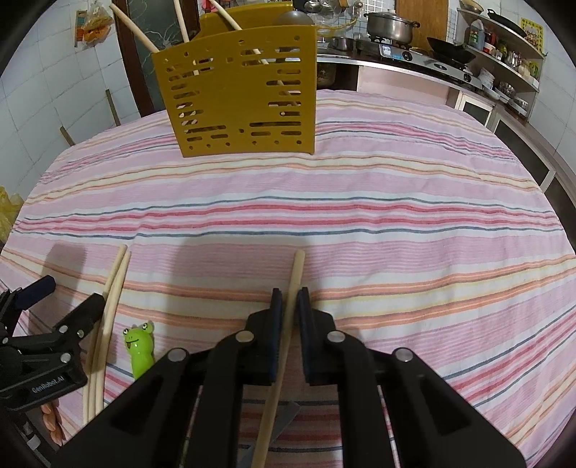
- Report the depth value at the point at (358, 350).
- 6.7 cm
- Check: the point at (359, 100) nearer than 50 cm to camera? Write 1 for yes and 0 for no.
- 1
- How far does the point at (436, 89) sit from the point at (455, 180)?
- 108.1 cm
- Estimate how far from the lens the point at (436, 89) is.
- 76.2 cm
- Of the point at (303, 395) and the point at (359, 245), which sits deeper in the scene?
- The point at (359, 245)
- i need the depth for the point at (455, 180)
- 18.1 cm
